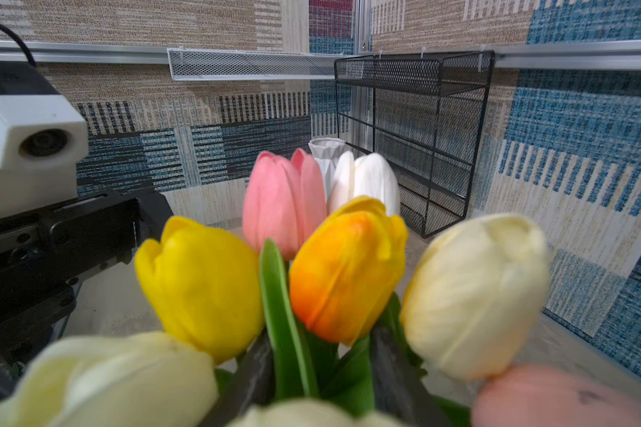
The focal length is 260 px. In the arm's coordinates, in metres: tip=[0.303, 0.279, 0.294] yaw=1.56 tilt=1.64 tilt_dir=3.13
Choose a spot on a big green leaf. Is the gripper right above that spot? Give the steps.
Big green leaf: pixel (294, 368)
Where the gripper would land: (322, 341)
Gap right in the image ≈ -0.008 m
Gap up in the image ≈ -0.014 m
Image right, in the arm's axes = (cos(yaw), sin(yaw)) = (cos(1.56), sin(1.56)) = (0.011, 1.000)
Image up, in the arm's axes = (-sin(yaw), cos(yaw)) = (-1.000, 0.011)
Move = gap right · image right + gap up · image up = -0.008 · (0.011, 1.000) + (-0.014) · (-1.000, 0.011) = (0.014, -0.008) m
Goal = tip + move = (0.303, 0.279) + (0.014, -0.008) = (0.317, 0.271) m
Distance to move = √(0.014² + (-0.008)²) = 0.016 m
Lined up (within 0.02 m)? 0.016 < 0.02, so yes
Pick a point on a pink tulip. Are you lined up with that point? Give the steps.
Pink tulip: pixel (284, 215)
Where the gripper would land: (322, 341)
Gap right in the image ≈ -0.014 m
Gap up in the image ≈ 0.020 m
Image right, in the arm's axes = (cos(yaw), sin(yaw)) = (cos(1.56), sin(1.56)) = (0.011, 1.000)
Image up, in the arm's axes = (-sin(yaw), cos(yaw)) = (-1.000, 0.011)
Move = gap right · image right + gap up · image up = -0.014 · (0.011, 1.000) + 0.020 · (-1.000, 0.011) = (-0.020, -0.014) m
Goal = tip + move = (0.303, 0.279) + (-0.020, -0.014) = (0.283, 0.265) m
Distance to move = √((-0.020)² + (-0.014)²) = 0.024 m
Lined up (within 0.02 m)? 0.024 ≥ 0.02, so no
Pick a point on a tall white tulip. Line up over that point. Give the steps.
Tall white tulip: pixel (364, 176)
Where the gripper would land: (322, 341)
Gap right in the image ≈ 0.019 m
Gap up in the image ≈ 0.042 m
Image right, in the arm's axes = (cos(yaw), sin(yaw)) = (cos(1.56), sin(1.56)) = (0.011, 1.000)
Image up, in the arm's axes = (-sin(yaw), cos(yaw)) = (-1.000, 0.011)
Move = gap right · image right + gap up · image up = 0.019 · (0.011, 1.000) + 0.042 · (-1.000, 0.011) = (-0.042, 0.019) m
Goal = tip + move = (0.303, 0.279) + (-0.042, 0.019) = (0.261, 0.298) m
Distance to move = √((-0.042)² + 0.019²) = 0.046 m
Lined up before moving (within 0.02 m)? 0.046 ≥ 0.02, so no
